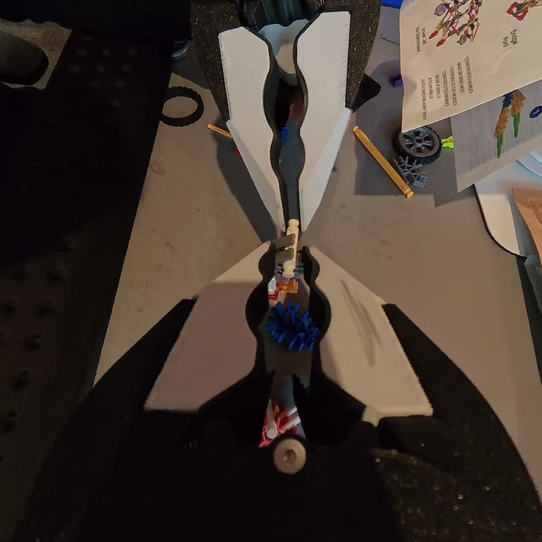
> Given the spot at (x=486, y=55) and the spot at (x=127, y=305), return the one farther from the camera.
The spot at (x=127, y=305).
> nearer the camera? the spot at (x=527, y=241) or the spot at (x=353, y=305)
The spot at (x=353, y=305).
> I'm checking: the spot at (x=312, y=430) further than 12 cm from the camera?
Yes.
